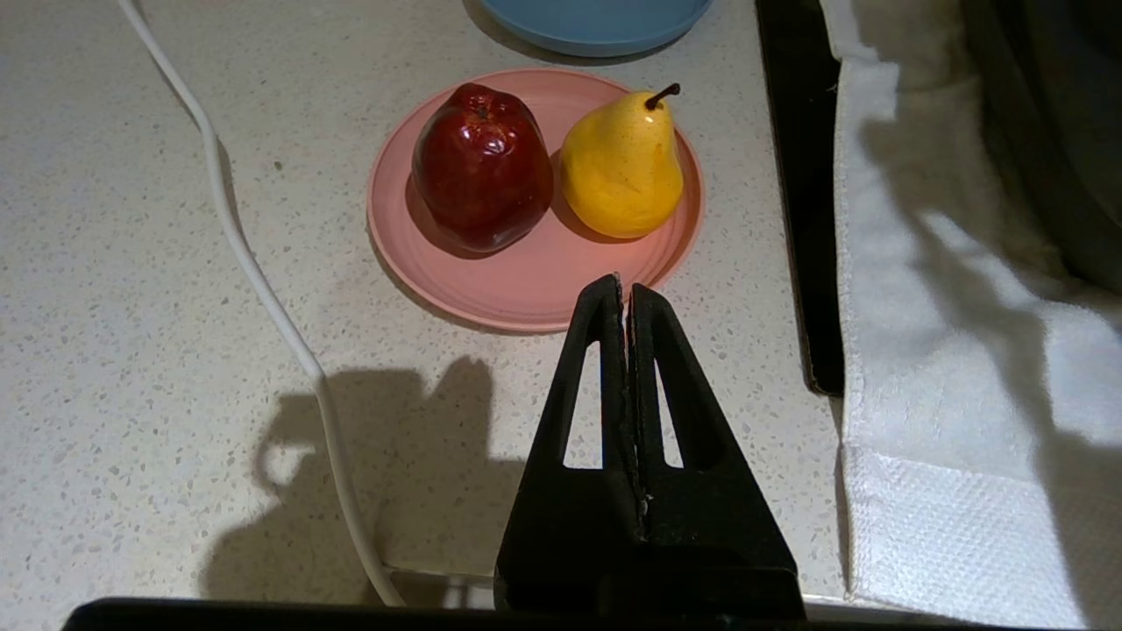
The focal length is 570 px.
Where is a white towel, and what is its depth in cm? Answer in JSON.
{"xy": [983, 421], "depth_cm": 29.4}
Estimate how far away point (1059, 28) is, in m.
0.305
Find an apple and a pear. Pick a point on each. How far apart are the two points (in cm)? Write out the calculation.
Apple: at (480, 159), depth ≈ 27.2 cm
Pear: at (621, 169), depth ≈ 29.3 cm
Offset in the image plane ≈ 6.9 cm
Depth offset = 29.3 - 27.2 = 2.1 cm
Straight-line distance = √(offset in the image plane² + depth offset²) = √(6.9² + 2.1²) = 7.2 cm
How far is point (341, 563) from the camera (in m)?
0.258
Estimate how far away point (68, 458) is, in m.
0.274
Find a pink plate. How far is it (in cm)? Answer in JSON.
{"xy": [512, 290], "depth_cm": 32.4}
